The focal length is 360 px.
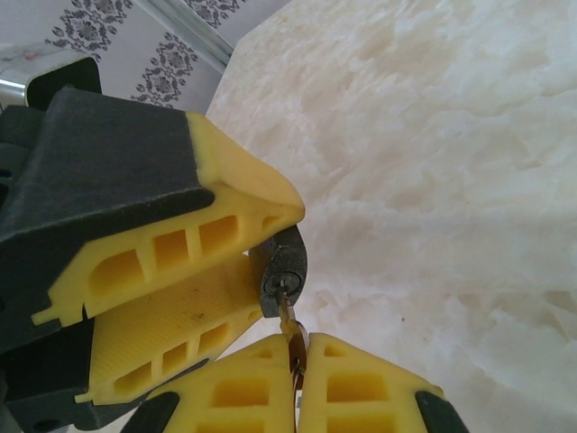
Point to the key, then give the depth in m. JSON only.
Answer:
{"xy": [289, 332], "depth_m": 0.090}

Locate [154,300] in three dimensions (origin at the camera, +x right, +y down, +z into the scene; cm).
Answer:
(-3.8, 2.3, 10.0)

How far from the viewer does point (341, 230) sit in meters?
0.257

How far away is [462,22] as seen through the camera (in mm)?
259

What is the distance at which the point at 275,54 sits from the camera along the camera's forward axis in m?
0.493

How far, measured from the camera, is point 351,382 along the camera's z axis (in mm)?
71

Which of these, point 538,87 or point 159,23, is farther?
point 159,23

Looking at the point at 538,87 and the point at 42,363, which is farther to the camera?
the point at 538,87

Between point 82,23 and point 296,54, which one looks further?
point 82,23

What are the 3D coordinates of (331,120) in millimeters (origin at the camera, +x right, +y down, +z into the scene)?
(39, -92, 326)

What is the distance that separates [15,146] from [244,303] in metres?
0.071

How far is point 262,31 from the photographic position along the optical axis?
22.80 inches

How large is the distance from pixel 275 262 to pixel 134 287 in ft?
0.117

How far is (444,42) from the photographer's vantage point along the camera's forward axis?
263mm

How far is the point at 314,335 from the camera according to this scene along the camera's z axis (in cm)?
8.9

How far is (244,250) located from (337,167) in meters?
0.212

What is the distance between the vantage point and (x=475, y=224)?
0.617ft

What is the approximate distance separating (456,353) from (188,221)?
0.497 ft
